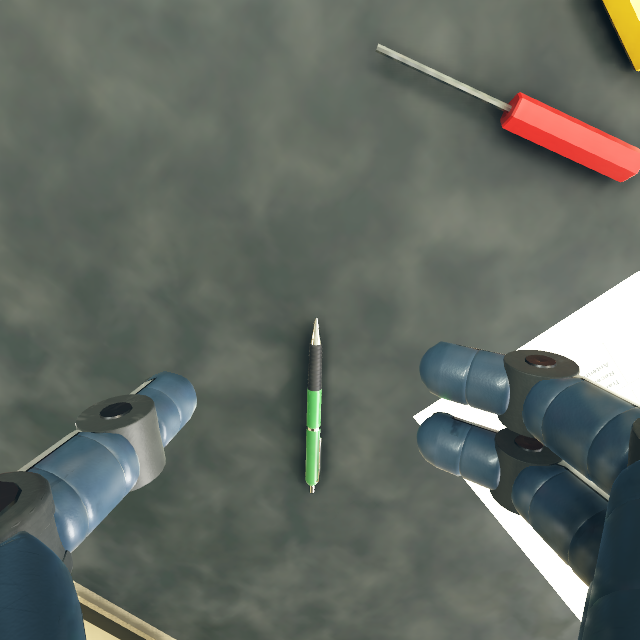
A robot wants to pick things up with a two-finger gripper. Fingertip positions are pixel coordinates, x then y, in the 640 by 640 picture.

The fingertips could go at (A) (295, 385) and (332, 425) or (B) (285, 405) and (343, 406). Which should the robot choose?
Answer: B

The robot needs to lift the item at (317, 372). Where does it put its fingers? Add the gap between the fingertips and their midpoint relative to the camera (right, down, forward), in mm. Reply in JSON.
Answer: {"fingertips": [[292, 409], [336, 411]], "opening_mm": 32, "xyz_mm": [-4, 66, 288]}

